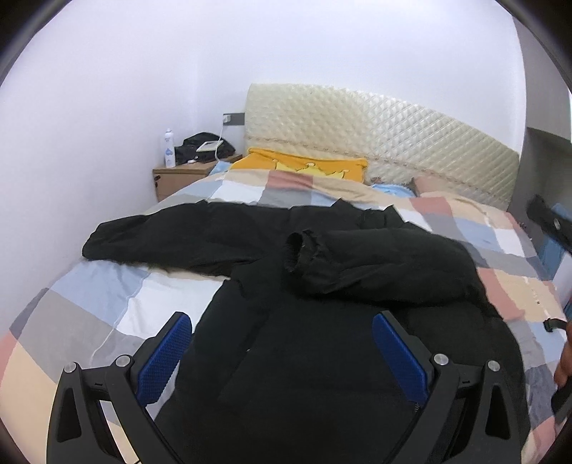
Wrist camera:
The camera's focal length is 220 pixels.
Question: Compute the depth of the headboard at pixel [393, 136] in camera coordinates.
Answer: 36.8 inches.

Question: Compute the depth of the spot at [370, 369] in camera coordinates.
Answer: 8.4 inches.

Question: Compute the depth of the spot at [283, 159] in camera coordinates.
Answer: 39.1 inches.

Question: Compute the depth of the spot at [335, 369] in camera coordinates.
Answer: 8.5 inches.

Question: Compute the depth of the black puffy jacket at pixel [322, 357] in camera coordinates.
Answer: 9.1 inches.

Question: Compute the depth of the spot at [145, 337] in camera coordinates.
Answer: 10.7 inches.

